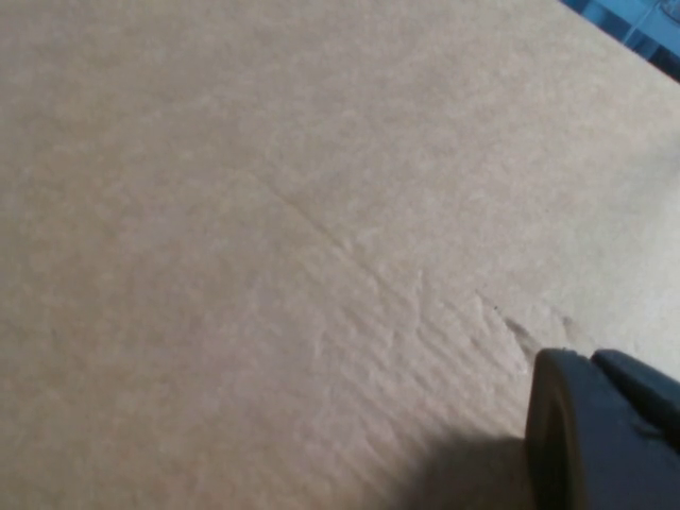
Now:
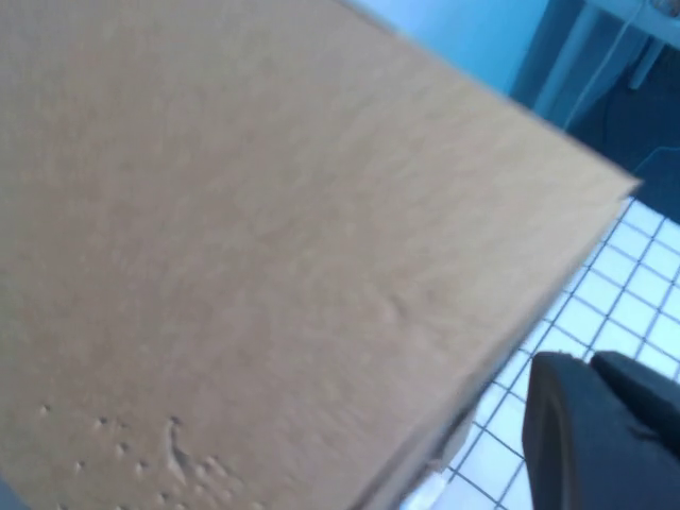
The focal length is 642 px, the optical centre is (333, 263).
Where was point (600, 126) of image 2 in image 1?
hidden
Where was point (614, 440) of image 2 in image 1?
on the gripper
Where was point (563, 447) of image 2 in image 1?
on the gripper
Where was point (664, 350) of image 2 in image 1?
out of view
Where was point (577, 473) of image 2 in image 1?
on the gripper
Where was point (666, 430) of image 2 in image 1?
on the gripper
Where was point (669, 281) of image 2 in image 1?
out of view
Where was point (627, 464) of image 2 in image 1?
on the gripper
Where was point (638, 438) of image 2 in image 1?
on the gripper
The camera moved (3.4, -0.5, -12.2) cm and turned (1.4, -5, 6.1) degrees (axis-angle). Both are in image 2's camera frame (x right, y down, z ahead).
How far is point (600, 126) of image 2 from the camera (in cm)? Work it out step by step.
In image 1: hidden, so can't triangulate
Depth by eye ≈ 195.9 cm
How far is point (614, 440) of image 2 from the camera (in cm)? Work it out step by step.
In image 1: it moves with the camera, so can't triangulate
Depth by eye ≈ 8.5 cm
